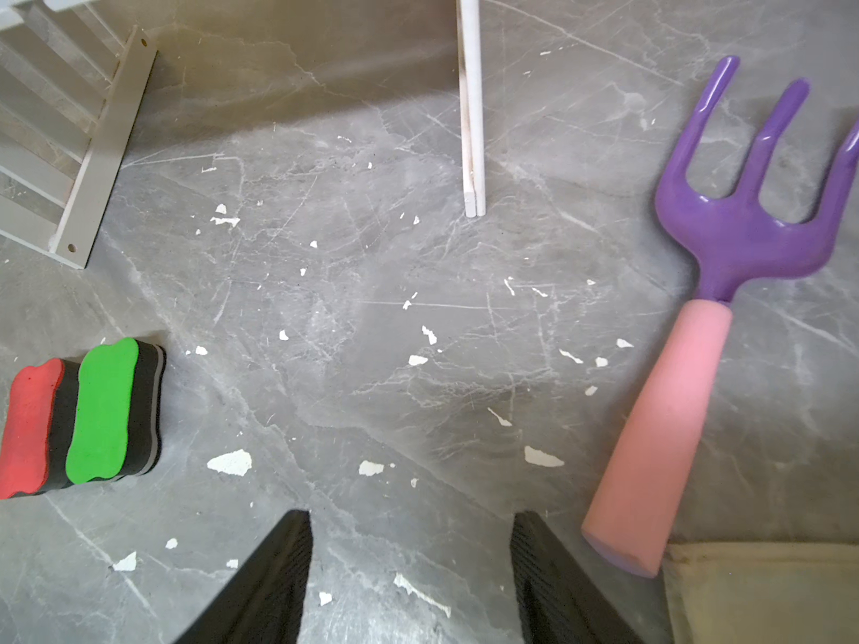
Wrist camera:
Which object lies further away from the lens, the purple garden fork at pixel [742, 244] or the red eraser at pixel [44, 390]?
the red eraser
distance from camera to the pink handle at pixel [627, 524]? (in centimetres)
~13.0 cm
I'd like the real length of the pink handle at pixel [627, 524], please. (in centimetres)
~10.4 cm
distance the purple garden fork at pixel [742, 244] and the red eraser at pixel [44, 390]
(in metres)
~0.368 m
